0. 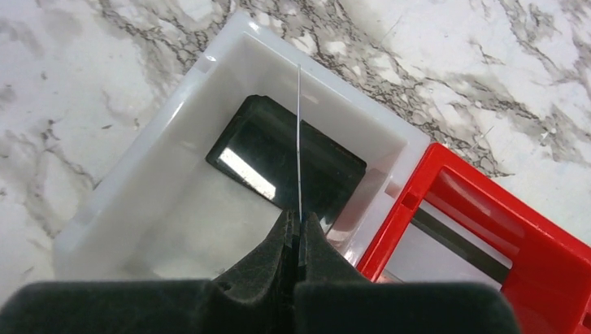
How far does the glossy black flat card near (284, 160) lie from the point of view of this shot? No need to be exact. approx. 0.24m
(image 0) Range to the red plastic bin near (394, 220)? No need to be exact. approx. 0.17m
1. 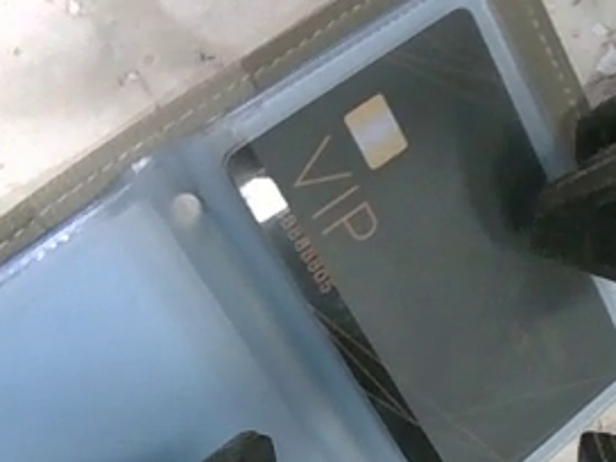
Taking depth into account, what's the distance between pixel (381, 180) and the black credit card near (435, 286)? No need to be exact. approx. 0.02m
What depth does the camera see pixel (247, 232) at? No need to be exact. approx. 0.17m
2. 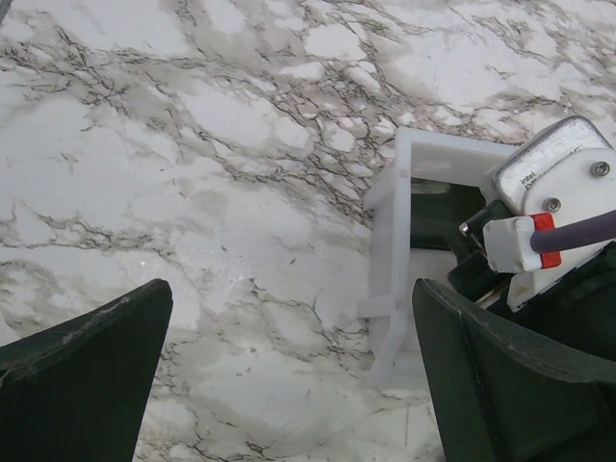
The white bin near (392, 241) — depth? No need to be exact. approx. 0.28m
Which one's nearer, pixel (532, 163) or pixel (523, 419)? pixel (523, 419)
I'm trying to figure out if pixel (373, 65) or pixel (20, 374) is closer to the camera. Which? pixel (20, 374)
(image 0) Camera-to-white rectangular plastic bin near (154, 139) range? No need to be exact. approx. 0.17m
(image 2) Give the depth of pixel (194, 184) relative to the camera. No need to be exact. approx. 0.34m
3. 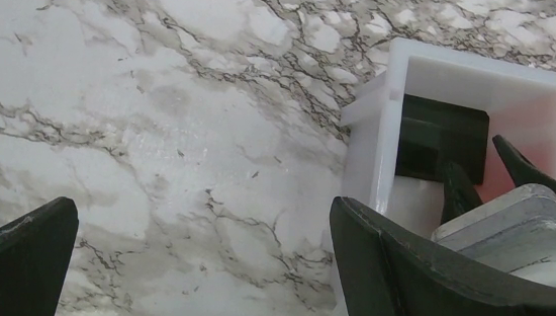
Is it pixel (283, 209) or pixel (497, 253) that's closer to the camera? pixel (497, 253)
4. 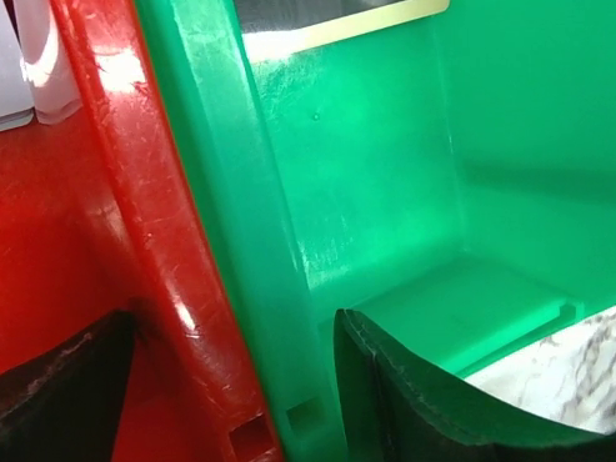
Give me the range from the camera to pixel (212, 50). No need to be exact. approx. 0.09m
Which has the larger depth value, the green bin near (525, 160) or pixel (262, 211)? the green bin near (525, 160)
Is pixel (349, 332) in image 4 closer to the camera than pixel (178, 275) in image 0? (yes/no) yes
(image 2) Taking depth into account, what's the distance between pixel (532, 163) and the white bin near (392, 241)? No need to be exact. approx. 0.13m
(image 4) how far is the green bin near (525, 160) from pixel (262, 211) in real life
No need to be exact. approx. 0.10m
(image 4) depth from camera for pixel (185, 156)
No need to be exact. approx. 0.09m
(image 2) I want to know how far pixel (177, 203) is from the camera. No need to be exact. approx. 0.33m
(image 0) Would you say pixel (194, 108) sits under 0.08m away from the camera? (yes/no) no
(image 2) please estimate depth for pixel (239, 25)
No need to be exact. approx. 0.38m
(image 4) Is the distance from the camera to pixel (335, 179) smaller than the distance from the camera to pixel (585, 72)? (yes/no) no
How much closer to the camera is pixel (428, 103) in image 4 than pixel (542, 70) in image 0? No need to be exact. 0.09m
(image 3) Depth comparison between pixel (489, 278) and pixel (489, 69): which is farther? pixel (489, 69)
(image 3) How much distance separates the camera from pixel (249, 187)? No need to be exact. approx. 0.31m
